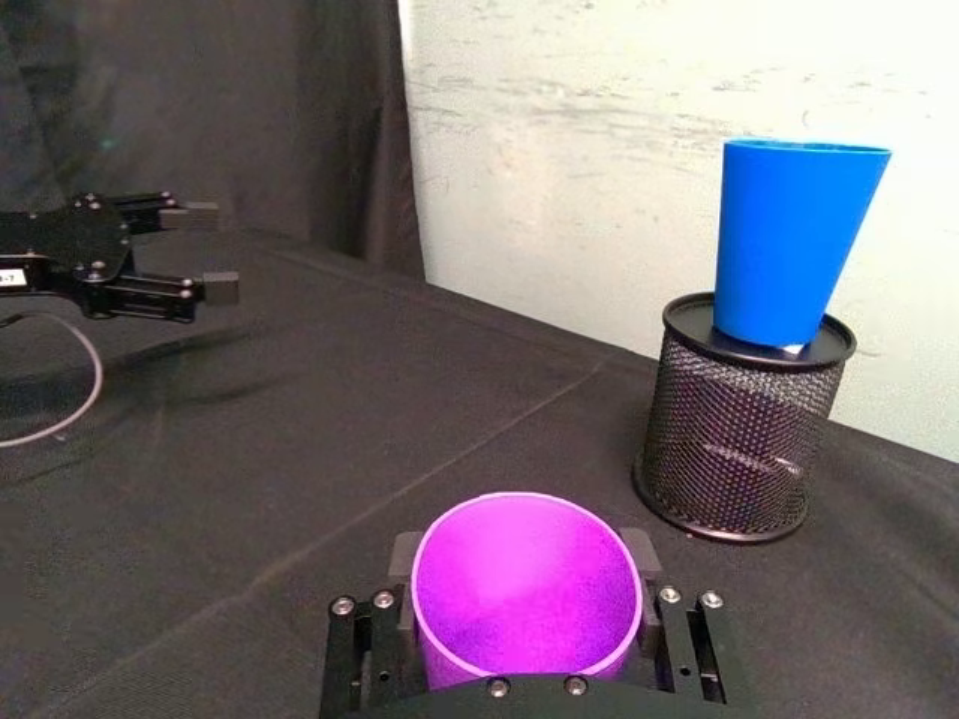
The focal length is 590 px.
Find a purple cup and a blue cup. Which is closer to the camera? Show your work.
Purple cup: at (528, 587), depth ~ 16.8 cm
Blue cup: at (797, 198), depth ~ 22.5 cm
Depths: 16.8 < 22.5
Closer to the camera: purple cup
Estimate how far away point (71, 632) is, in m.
0.229
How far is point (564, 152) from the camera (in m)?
0.784
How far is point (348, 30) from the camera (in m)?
0.825
